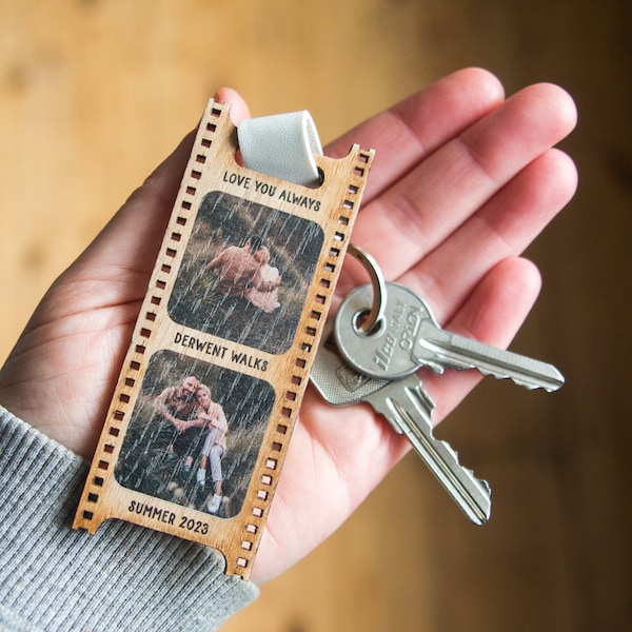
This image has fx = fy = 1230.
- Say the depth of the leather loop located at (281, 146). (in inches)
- 10.8in
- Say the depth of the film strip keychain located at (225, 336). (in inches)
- 10.7in
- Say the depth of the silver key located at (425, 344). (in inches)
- 11.7in
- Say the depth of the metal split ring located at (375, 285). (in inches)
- 11.7in
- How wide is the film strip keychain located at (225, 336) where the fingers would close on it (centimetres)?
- 3.9cm
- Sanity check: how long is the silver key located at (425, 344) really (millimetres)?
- 56mm
